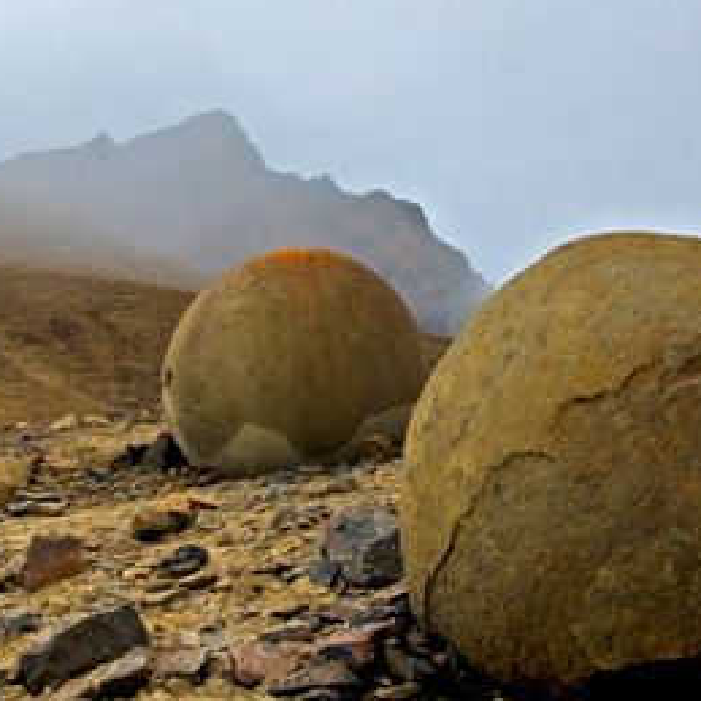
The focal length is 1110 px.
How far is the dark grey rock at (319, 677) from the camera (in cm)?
444.9
